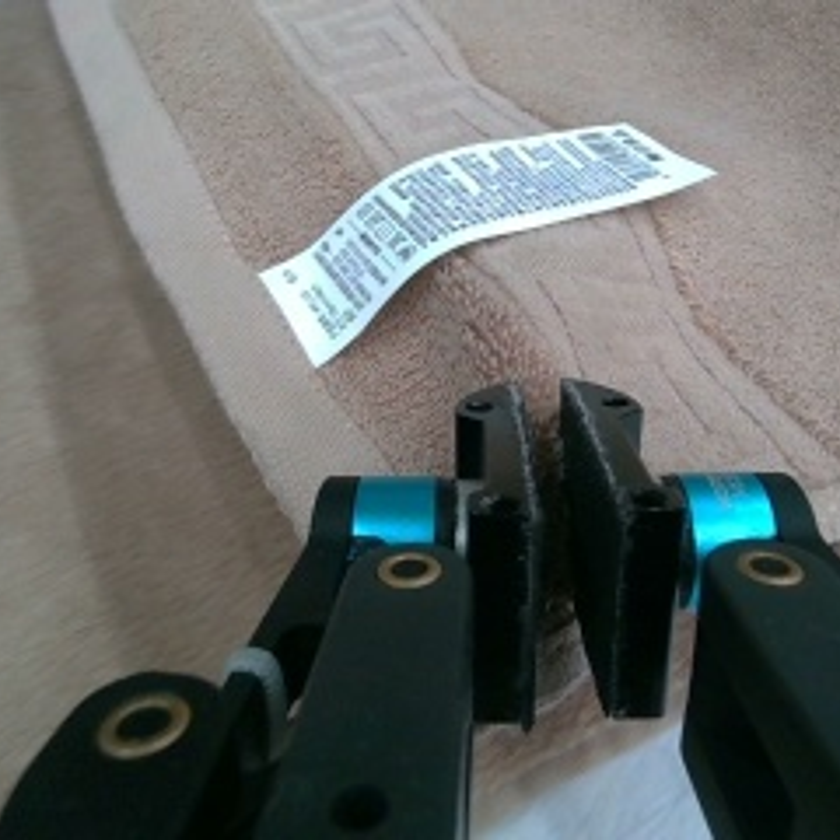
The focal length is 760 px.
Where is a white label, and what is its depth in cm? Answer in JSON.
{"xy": [484, 190], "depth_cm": 17.4}
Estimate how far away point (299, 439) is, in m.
0.147
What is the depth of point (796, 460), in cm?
12.9
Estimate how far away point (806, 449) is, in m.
0.130
